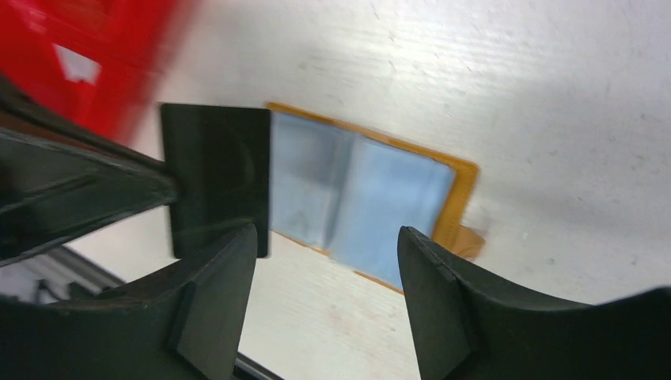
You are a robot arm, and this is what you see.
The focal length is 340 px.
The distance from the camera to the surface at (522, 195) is 20.1 cm.
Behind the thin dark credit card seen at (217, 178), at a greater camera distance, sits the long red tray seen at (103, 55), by 9.2 cm.
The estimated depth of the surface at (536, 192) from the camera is 19.7 cm.
